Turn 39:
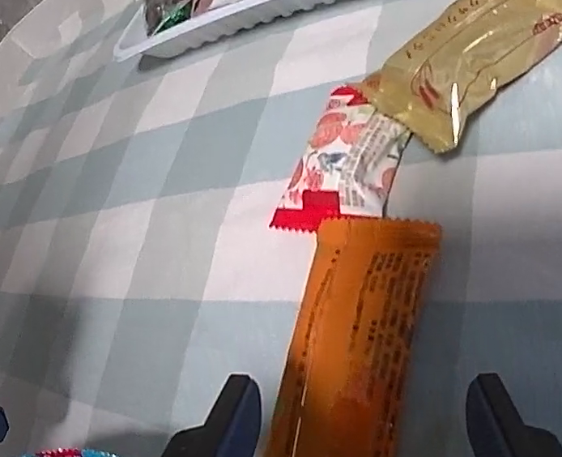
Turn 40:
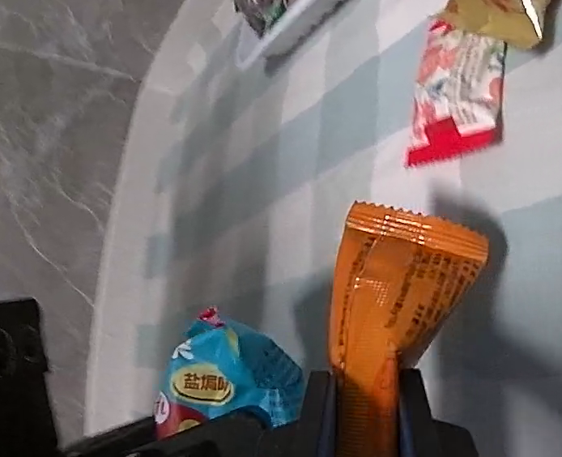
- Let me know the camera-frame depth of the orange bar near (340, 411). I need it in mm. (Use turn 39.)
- The orange bar near (340, 411) sits about 137 mm away.
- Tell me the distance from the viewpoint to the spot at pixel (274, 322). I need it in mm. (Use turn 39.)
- That's 174 mm.
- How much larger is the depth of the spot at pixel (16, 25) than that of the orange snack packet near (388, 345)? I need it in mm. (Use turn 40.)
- The spot at pixel (16, 25) is 489 mm farther back.
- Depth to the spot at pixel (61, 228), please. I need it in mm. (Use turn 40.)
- The spot at pixel (61, 228) sits about 654 mm away.
